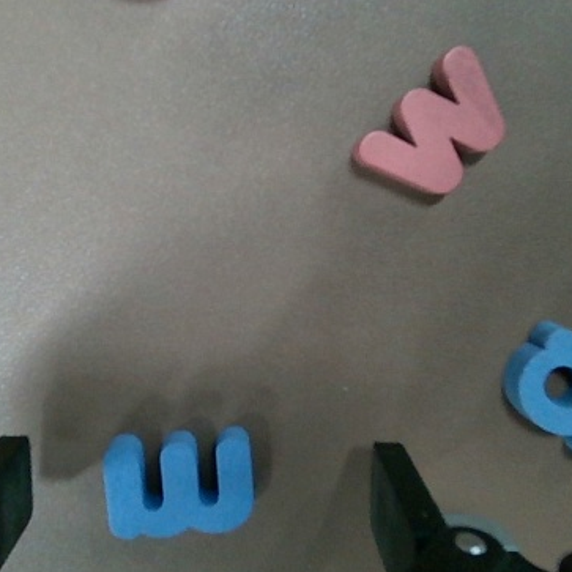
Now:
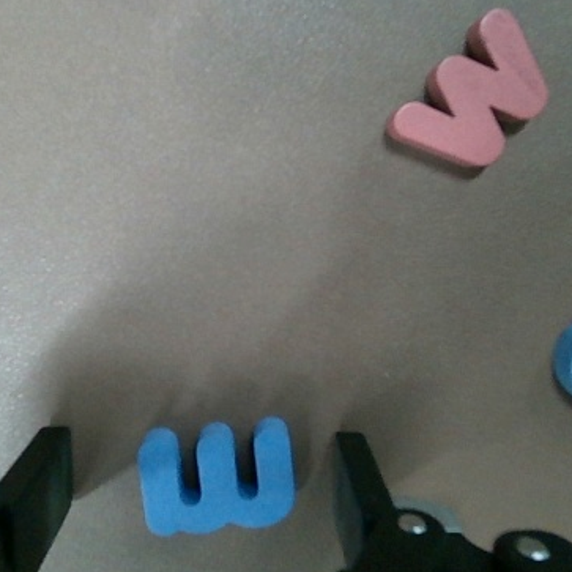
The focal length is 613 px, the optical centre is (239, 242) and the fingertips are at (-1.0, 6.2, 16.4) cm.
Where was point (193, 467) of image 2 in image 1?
[156, 474]
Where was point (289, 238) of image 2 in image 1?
[256, 255]
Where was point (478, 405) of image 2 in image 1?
[431, 420]
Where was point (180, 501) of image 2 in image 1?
[143, 506]
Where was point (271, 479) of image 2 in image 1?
[232, 487]
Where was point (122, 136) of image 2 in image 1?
[98, 151]
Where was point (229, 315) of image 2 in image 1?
[196, 328]
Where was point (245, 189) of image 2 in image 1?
[216, 207]
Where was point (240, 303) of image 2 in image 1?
[208, 316]
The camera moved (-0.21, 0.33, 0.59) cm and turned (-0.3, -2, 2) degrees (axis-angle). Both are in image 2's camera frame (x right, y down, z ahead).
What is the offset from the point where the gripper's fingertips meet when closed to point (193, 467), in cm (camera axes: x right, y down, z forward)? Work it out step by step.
Same point in image 1: (156, 474)
Lens distortion: small
Without the rotation = (156, 474) rotated by (0.3, 2, -2) degrees = (186, 472)
Parallax in x = 186 - 193 = -7 px, too small to triangulate
Estimated depth ≈ 15.1 cm
Right of the camera = (x - centre x) × depth / focal length = (193 - 239) × 15.1 / 613 = -1.1 cm
Down from the camera = (y - centre y) × depth / focal length = (467 - 242) × 15.1 / 613 = 5.5 cm
From the fingertips = (right, down, depth) - fingertips = (-1.1, 5.5, 15.1) - (-1.0, 6.2, 16.4) = (-0.1, -0.7, -1.3) cm
Between the fingers? yes
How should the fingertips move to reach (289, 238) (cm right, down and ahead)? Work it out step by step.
Same point in image 1: (256, 255)
Lens distortion: small
Without the rotation = (256, 255) rotated by (0.3, 2, -2) degrees = (278, 251)
Parallax in y = 251 - 238 = 13 px
Pixels from centre = 251 - 242 = 9 px
Depth = (focal length × move down - pixels from centre × move ahead) / parallax = (613 × 0.33 - 9 × 0.59) / 13 = (202.29 - 5.31) / 13 = 196.98 / 13 = 15.2 cm
Right of the camera = (x - centre x) × depth / focal length = (289 - 239) × 15.2 / 613 = 1.2 cm
Down from the camera = (y - centre y) × depth / focal length = (238 - 242) × 15.2 / 613 = -0.1 cm
From the fingertips = (right, down, depth) - fingertips = (1.2, -0.1, 15.2) - (-1.0, 6.2, 16.4) = (2.2, -6.3, -1.2) cm
Between the fingers? no
